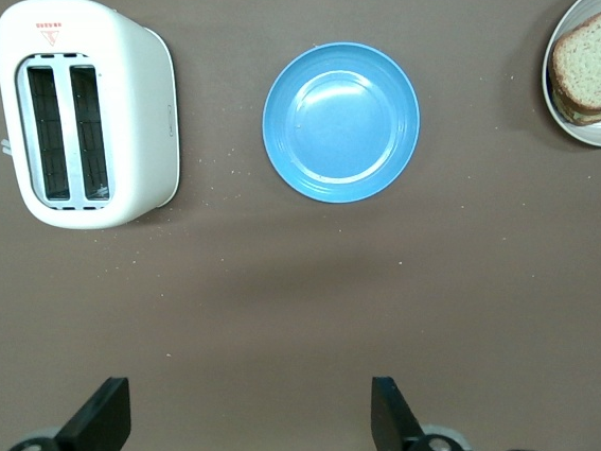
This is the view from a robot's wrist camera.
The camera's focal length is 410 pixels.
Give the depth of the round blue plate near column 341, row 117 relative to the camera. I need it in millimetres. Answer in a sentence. In camera coordinates, the round blue plate near column 341, row 117 has a depth of 535 millimetres.
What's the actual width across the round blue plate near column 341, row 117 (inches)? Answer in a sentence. The round blue plate near column 341, row 117 measures 8 inches across.
